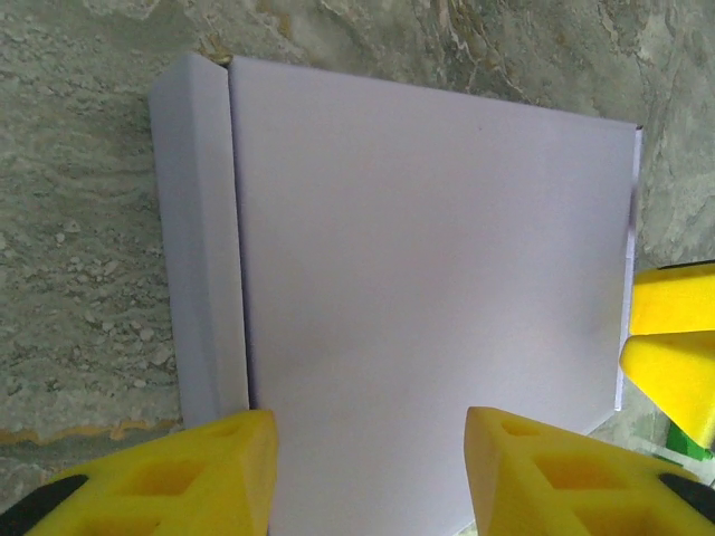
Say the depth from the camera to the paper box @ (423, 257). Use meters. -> 0.119m
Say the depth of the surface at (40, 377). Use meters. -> 0.102m
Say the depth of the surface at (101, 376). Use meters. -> 0.110m
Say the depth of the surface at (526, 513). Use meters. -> 0.059m
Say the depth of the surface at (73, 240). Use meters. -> 0.103m
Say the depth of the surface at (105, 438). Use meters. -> 0.112m
